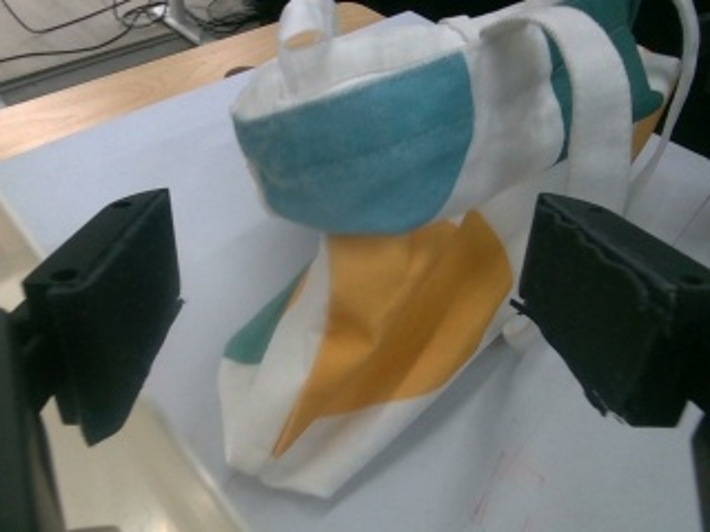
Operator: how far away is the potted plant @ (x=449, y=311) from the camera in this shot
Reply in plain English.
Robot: This photo doesn't show any potted plant.
